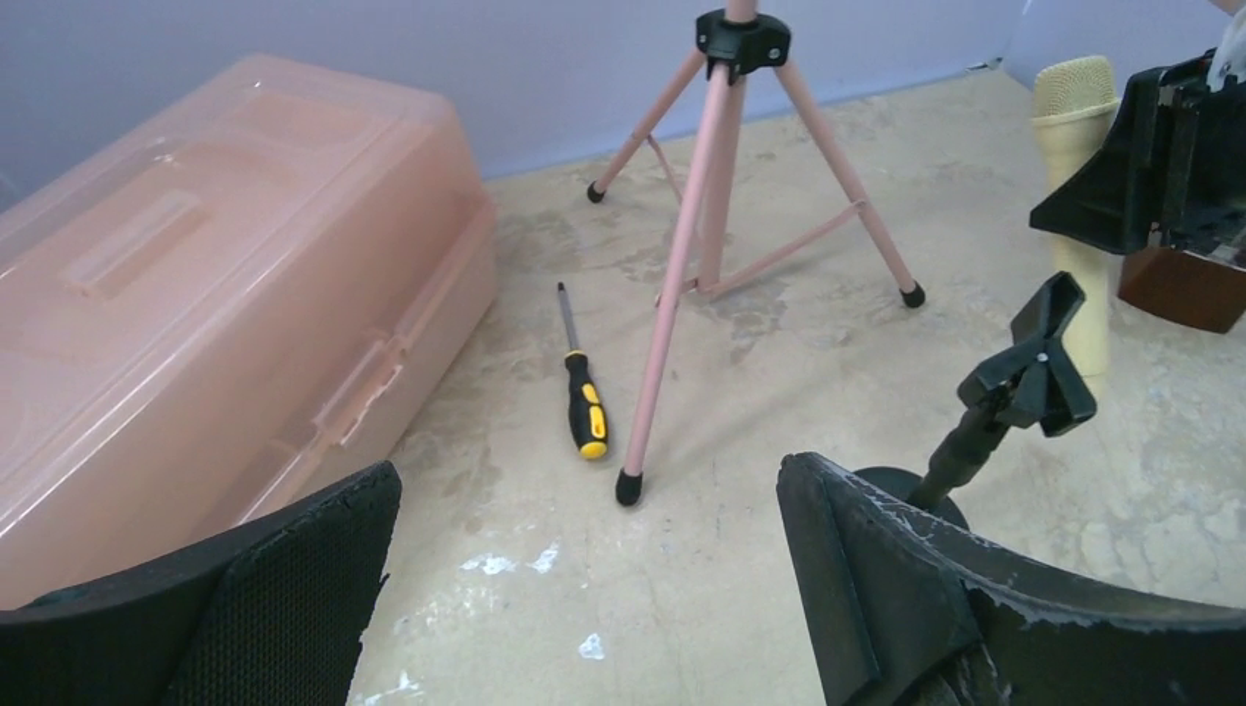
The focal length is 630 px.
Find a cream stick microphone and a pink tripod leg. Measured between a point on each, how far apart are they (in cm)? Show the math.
Cream stick microphone: at (1074, 87), depth ≈ 38.3 cm
Pink tripod leg: at (720, 91), depth ≈ 38.5 cm
Difference in the image plane ≈ 21.7 cm
Depth difference = 38.5 - 38.3 = 0.2 cm
Distance = √(difference in the image plane² + depth difference²) = √(21.7² + 0.2²) = 21.7 cm
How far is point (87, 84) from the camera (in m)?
0.556
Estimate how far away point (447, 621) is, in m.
0.432
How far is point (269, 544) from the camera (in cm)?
9.1
